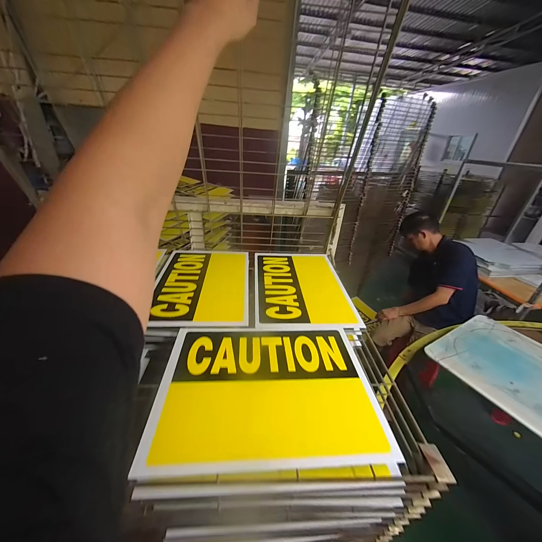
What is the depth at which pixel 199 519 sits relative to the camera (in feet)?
1.172

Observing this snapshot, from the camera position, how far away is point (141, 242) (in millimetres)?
179

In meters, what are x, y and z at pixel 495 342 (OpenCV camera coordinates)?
(1.086, 0.346, 1.148)

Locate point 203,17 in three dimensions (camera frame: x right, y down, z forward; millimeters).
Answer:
(-73, -271, 252)

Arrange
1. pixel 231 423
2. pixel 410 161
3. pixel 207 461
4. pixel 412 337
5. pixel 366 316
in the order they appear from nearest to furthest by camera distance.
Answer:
pixel 207 461
pixel 231 423
pixel 412 337
pixel 410 161
pixel 366 316

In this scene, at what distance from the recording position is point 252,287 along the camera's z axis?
64.3 centimetres

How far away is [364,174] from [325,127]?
496mm

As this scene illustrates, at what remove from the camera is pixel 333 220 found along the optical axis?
0.760m

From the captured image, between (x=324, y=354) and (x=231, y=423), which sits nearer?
(x=231, y=423)

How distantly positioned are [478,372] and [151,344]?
4.008 ft

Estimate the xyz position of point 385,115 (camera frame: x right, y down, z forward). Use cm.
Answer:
(74.7, -102.0, 155.6)

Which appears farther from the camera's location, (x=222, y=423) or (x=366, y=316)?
(x=366, y=316)

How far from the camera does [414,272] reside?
1635mm

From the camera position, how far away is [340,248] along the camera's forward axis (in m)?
1.947

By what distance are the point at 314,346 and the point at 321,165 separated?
4.540 ft

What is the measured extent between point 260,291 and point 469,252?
144.9 cm

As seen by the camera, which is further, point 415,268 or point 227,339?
point 415,268

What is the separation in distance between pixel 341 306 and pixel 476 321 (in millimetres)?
1177

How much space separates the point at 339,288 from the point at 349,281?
2148mm

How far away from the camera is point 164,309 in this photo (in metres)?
0.536

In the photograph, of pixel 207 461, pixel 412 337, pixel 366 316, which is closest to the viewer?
pixel 207 461

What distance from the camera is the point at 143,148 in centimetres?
17.9

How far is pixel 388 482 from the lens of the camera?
1.080 feet
